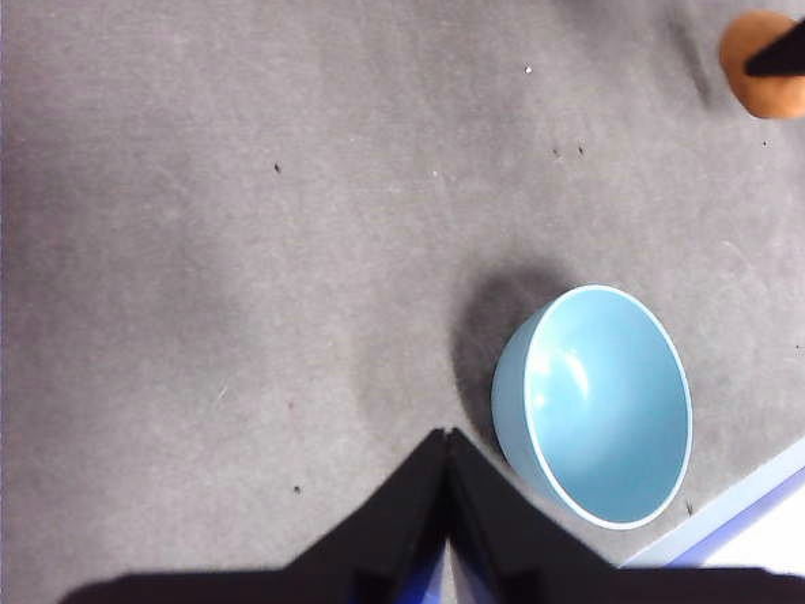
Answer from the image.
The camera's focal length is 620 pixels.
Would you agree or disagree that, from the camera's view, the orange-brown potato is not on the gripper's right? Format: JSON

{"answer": "disagree"}

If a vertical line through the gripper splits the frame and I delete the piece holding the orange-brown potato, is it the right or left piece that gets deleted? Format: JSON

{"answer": "right"}

